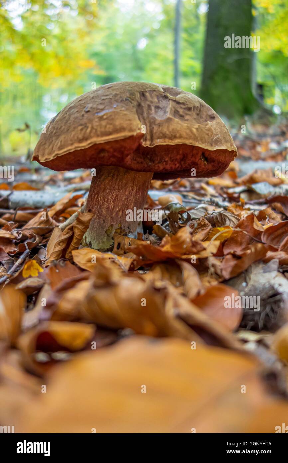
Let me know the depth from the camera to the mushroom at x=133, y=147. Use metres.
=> 0.313
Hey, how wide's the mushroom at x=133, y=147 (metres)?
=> 0.122
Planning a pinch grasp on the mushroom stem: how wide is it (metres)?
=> 0.042
